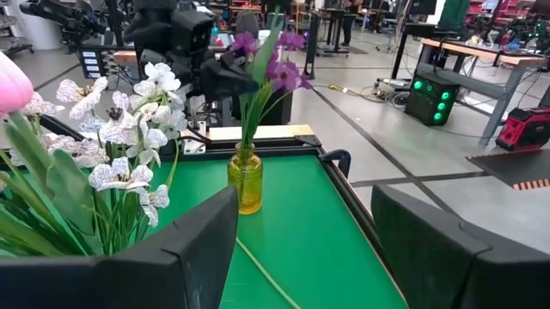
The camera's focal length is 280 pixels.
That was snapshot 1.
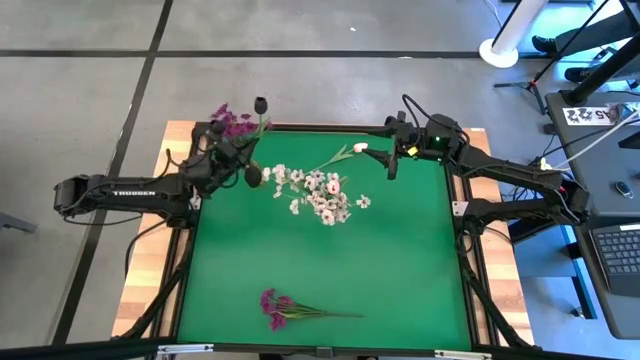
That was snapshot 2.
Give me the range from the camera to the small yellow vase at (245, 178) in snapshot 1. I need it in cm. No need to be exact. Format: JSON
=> {"value_cm": 49}
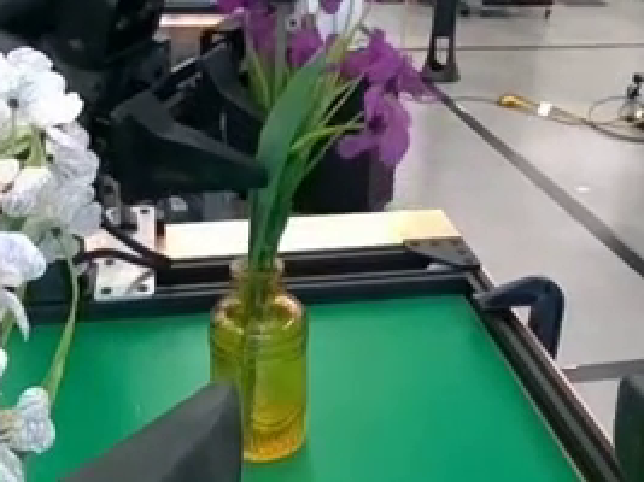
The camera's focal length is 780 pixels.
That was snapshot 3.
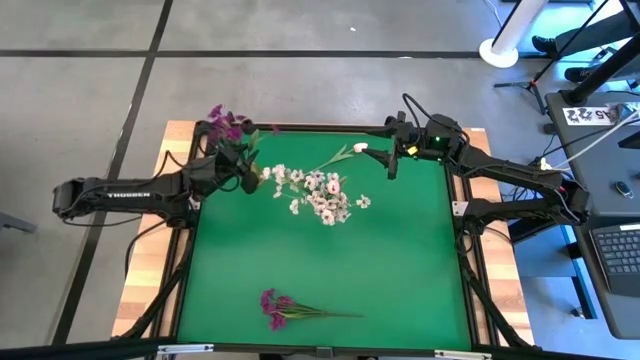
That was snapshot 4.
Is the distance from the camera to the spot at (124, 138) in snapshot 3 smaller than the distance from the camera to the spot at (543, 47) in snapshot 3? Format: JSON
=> {"value": true}
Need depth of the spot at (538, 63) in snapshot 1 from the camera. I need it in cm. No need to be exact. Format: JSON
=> {"value_cm": 244}
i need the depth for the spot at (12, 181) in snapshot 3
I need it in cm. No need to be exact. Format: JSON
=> {"value_cm": 24}
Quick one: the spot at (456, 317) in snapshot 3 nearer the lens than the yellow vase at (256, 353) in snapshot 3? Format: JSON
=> {"value": false}
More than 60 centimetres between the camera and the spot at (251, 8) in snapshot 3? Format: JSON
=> {"value": false}
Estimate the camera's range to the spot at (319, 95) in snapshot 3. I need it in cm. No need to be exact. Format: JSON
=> {"value_cm": 42}
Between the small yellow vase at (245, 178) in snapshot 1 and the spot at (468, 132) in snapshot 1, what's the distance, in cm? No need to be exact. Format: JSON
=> {"value_cm": 335}
